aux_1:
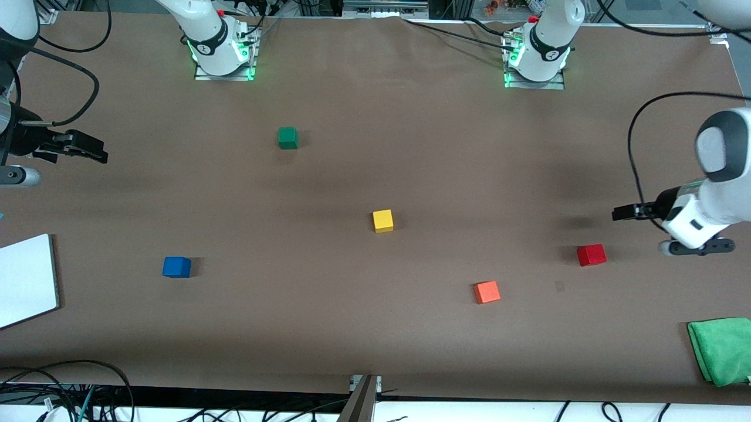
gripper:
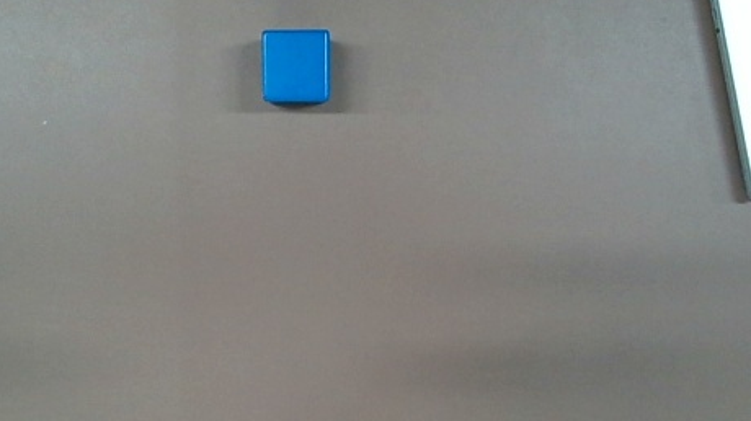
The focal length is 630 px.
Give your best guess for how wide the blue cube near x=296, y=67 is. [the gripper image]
About 51 mm.
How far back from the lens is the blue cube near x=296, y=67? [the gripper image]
About 459 mm.
